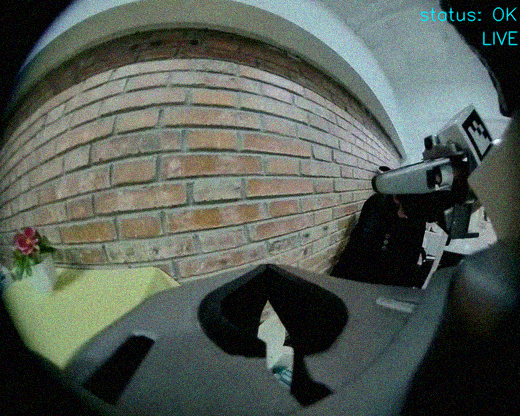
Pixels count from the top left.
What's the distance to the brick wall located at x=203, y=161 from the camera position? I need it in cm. 24.4
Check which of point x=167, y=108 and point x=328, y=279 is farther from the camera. point x=167, y=108
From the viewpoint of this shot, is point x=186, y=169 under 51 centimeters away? yes
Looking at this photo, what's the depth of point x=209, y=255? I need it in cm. 27.3
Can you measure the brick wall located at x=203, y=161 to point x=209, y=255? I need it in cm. 21.9
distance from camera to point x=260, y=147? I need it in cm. 29.6
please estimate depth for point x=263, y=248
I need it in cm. 33.6
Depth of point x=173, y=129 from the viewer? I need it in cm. 20.4
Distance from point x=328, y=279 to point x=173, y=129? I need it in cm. 34.5
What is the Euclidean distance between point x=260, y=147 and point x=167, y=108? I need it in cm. 24.0
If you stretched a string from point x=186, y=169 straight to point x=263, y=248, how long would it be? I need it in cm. 27.9
